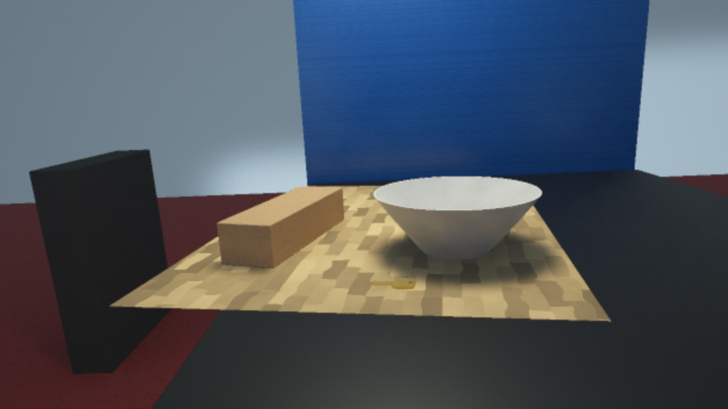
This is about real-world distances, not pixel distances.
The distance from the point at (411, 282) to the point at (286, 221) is 0.170 meters.
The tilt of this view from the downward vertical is 77 deg.
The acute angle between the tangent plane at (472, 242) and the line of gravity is 39 deg.
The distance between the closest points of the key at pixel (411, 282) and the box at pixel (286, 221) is 0.119 meters.
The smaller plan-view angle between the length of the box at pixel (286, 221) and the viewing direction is 20 deg.
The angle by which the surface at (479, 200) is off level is 52 deg.
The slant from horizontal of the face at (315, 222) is 90 deg.
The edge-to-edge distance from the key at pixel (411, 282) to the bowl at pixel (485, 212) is 0.054 meters.
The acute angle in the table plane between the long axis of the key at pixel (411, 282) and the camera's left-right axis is 11 deg.
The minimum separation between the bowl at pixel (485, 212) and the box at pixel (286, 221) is 0.091 meters.
